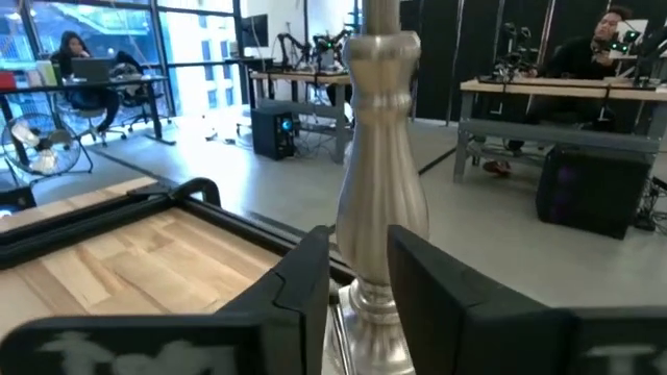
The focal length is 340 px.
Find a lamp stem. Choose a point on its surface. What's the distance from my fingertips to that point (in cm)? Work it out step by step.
Where the fingertips would meet: at (364, 241), depth ≈ 10.9 cm
Lamp stem: at (380, 156), depth ≈ 18.9 cm
Ahead = object depth − fingertip depth = 18.9 − 10.9 = 8.0 cm
Right of the fingertips ≈ 1.7 cm
Down from the fingertips ≈ -3.4 cm
Straight-line distance = √(ahead² + right² + down²) = √(8.0² + 1.7² + (-3.4)²) = 8.9 cm
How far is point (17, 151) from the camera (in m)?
2.98
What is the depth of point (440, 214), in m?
2.36
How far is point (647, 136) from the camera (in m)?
2.10
